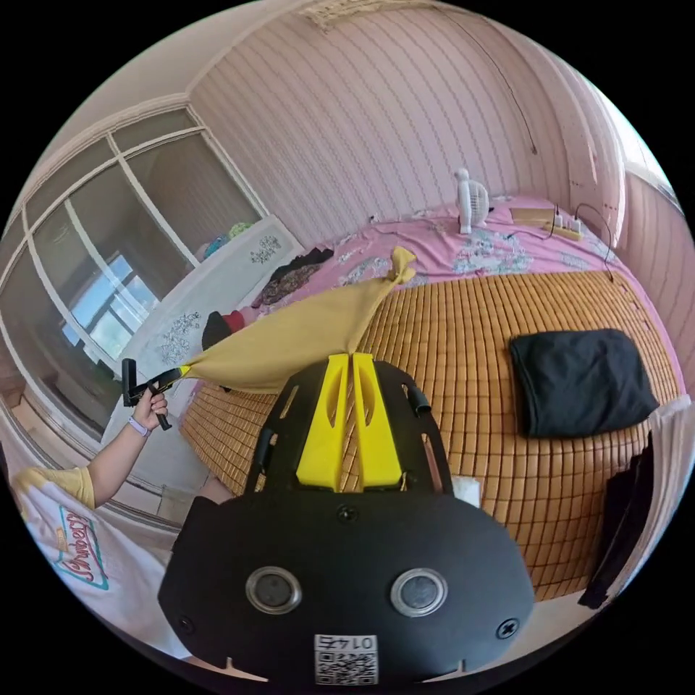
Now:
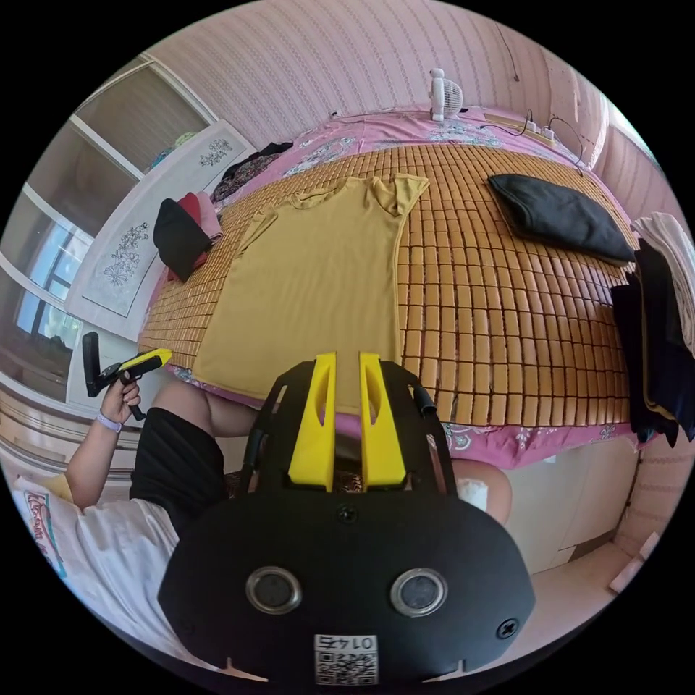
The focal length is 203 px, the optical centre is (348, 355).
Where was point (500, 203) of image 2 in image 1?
[516, 383]
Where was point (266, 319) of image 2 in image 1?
hidden
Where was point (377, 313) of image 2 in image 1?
hidden
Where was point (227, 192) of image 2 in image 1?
[273, 298]
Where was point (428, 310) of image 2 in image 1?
hidden
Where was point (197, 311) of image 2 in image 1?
[235, 434]
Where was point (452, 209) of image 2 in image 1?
[464, 397]
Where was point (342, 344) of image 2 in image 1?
hidden
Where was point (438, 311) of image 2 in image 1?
hidden
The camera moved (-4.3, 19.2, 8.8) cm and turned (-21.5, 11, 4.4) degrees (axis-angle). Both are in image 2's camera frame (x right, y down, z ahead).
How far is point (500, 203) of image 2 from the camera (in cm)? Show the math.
Same point in image 1: (516, 383)
Lens distortion: too large to triangulate
Depth: about 25.1 cm
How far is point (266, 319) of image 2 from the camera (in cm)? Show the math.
Same point in image 1: hidden, so can't triangulate
Depth: about 34.3 cm
